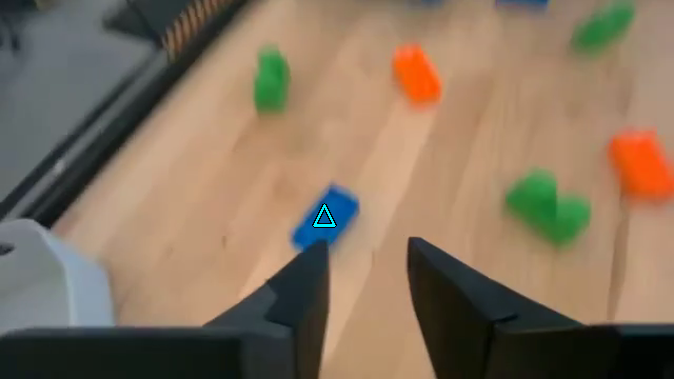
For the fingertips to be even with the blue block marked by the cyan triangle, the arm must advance 7 in.
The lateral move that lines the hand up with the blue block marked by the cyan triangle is 1 in left.
